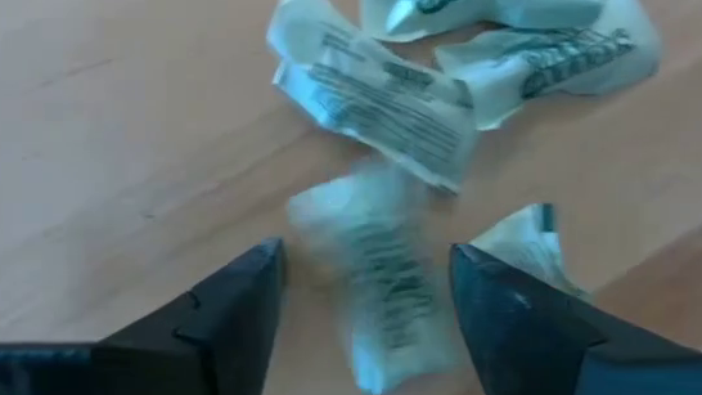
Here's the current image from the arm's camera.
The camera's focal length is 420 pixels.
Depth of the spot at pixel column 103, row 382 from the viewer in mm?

36

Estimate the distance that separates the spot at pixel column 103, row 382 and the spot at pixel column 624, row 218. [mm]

137

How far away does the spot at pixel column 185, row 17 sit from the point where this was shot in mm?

102

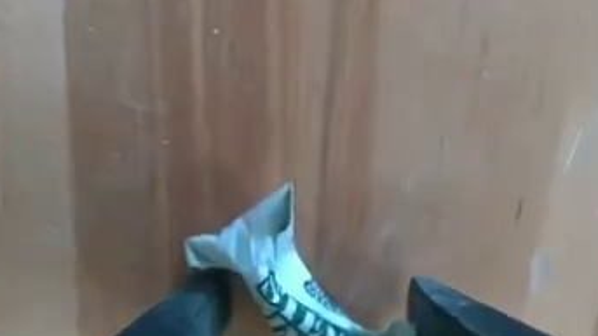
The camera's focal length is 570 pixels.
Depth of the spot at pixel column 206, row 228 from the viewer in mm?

91

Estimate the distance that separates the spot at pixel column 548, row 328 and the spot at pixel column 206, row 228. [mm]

67

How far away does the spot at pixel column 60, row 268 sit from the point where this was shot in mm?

89

